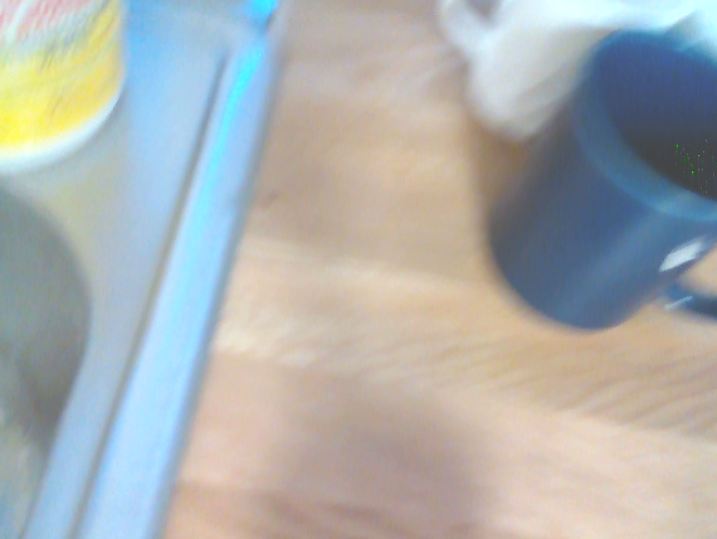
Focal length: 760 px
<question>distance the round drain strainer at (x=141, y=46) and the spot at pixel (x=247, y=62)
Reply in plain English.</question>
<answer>I can't answer that: there isn't a round drain strainer in the photo.</answer>
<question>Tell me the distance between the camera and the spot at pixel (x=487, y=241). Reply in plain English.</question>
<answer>The depth of the spot at pixel (x=487, y=241) is 33.7 centimeters.</answer>
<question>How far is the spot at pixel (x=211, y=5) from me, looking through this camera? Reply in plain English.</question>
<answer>The camera is separated from the spot at pixel (x=211, y=5) by 36.3 centimeters.</answer>
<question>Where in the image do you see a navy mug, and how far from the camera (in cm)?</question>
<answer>(x=625, y=183), 25.6 centimeters</answer>
